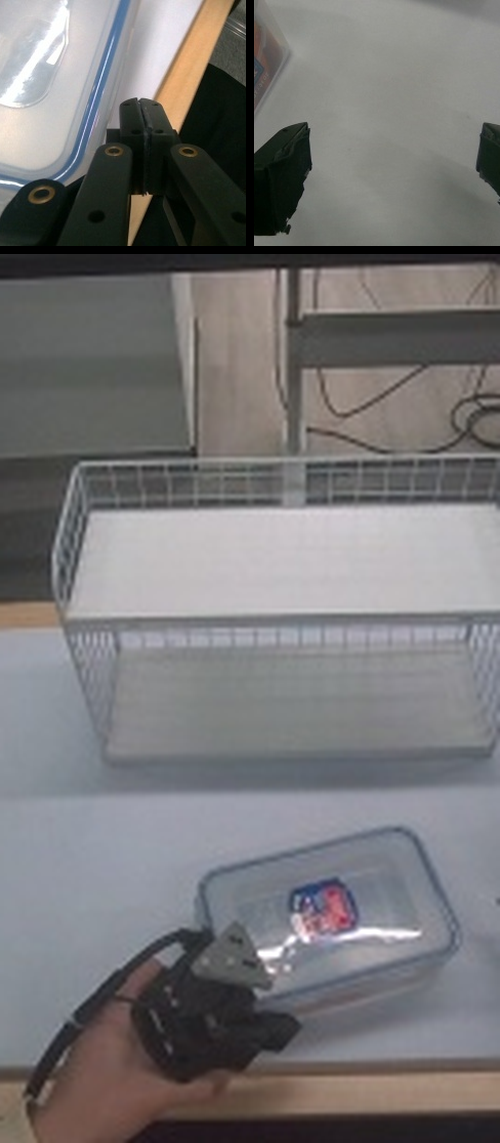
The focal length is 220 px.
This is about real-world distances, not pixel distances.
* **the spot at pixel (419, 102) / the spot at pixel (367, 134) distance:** 4.2 centimeters.
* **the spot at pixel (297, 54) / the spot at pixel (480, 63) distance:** 13.8 centimeters.
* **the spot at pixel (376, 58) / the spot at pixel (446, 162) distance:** 9.0 centimeters.
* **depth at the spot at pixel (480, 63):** 15.9 centimeters.
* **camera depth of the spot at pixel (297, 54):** 17.6 centimeters.
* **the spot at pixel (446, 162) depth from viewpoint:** 13.4 centimeters.
